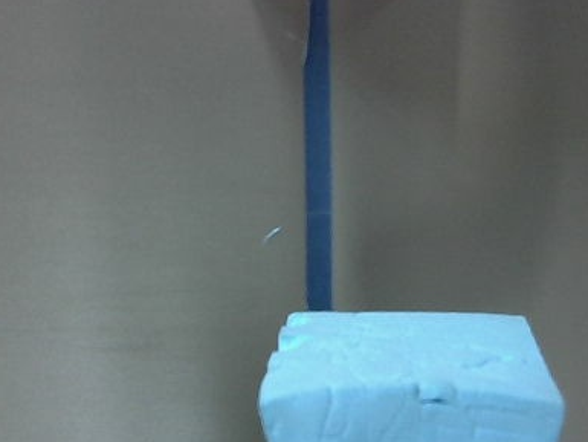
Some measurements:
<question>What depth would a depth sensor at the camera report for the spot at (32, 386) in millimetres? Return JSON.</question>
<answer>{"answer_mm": 279}</answer>
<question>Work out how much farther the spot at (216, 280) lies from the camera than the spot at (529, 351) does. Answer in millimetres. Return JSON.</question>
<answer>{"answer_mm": 123}</answer>
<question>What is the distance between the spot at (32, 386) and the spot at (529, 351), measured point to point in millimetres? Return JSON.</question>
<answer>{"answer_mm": 202}</answer>
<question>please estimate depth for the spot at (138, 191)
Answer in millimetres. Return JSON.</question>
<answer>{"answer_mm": 271}</answer>
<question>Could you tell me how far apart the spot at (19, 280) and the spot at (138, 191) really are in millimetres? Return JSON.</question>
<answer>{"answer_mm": 57}</answer>
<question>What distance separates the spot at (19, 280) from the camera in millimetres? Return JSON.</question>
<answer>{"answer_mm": 276}</answer>
